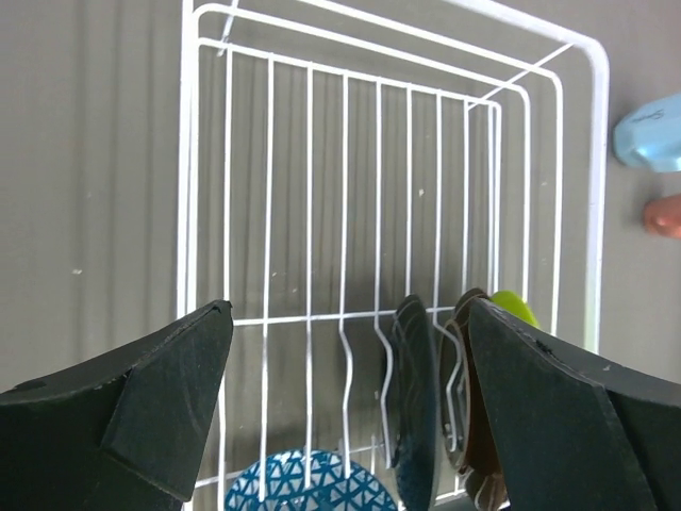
[request] Depth of the spot at pixel (276, 184) from the viewer? Tell me briefly.
[reply] Looks like 0.319 m.
[request] Need depth of the spot at pixel (78, 180) from the camera. Tell me briefly.
[reply] 0.261 m from the camera.
[request] Work out how far the spot at pixel (154, 49) is from the camera's viewpoint. Tell me briefly.
[reply] I'd estimate 0.279 m.
[request] Under 0.46 m from the camera, the spot at pixel (511, 61)? Write 1 for yes and 0 for no.
[reply] 1
[request] Check if the spot at pixel (31, 345) is closer to camera than the spot at pixel (394, 228). Write 1 for yes and 0 for no.
[reply] 1
